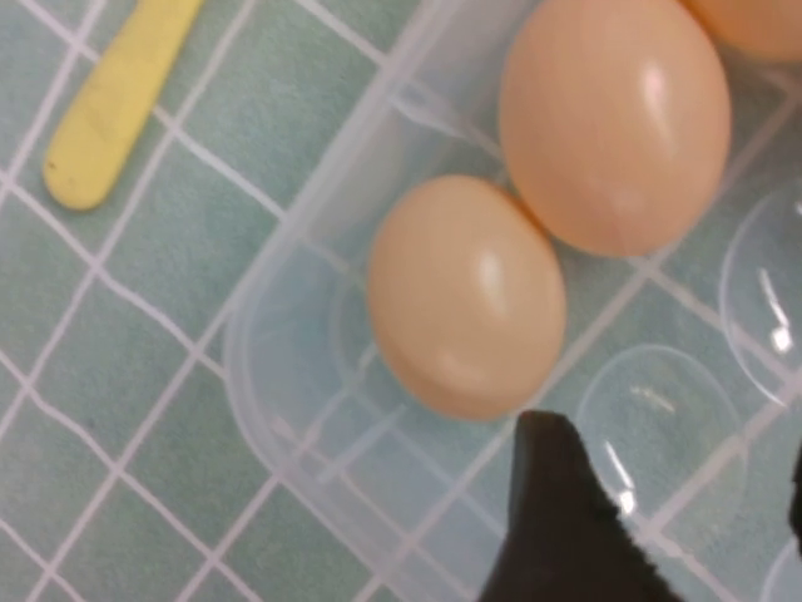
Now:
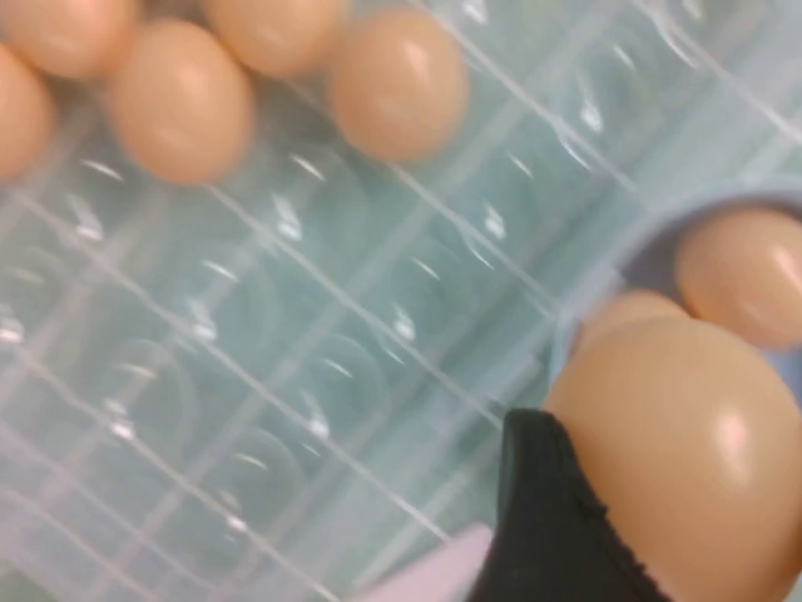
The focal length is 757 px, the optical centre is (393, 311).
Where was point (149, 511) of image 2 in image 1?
out of view
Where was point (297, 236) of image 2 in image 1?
out of view
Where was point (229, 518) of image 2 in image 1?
out of view
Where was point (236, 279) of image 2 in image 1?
out of view
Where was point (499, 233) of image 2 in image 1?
out of view
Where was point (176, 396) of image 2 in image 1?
out of view
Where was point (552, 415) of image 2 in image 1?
on the gripper
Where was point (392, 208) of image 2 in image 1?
out of view
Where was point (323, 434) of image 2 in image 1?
out of view
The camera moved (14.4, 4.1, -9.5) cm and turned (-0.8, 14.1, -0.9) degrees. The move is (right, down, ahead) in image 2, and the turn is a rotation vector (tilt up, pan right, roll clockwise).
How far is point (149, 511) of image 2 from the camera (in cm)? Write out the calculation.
Same point in image 1: out of view, so can't triangulate
Estimated depth ≈ 28.6 cm
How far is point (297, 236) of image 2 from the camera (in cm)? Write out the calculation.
Same point in image 1: out of view, so can't triangulate
Estimated depth ≈ 26.9 cm
